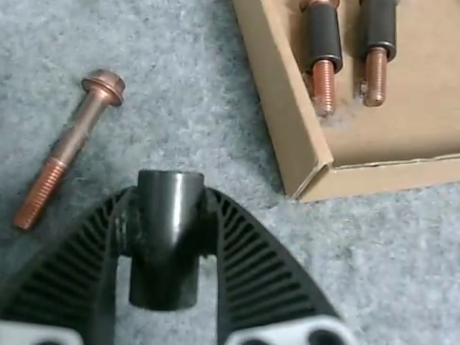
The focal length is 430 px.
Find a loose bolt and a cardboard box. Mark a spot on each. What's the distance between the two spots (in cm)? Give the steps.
Loose bolt: at (69, 148), depth ≈ 17.6 cm
Cardboard box: at (262, 59), depth ≈ 19.3 cm
Difference across the image ≈ 9.1 cm
Depth difference = 19.3 − 17.6 = 1.7 cm
Straight-line distance = √(difference across the image² + depth difference²) = √(9.1² + 1.7²) = 9.3 cm
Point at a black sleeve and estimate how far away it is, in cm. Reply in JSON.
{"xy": [160, 253], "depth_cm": 10.9}
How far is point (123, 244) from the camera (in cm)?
10.6
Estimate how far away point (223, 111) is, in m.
0.201
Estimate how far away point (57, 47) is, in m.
0.209
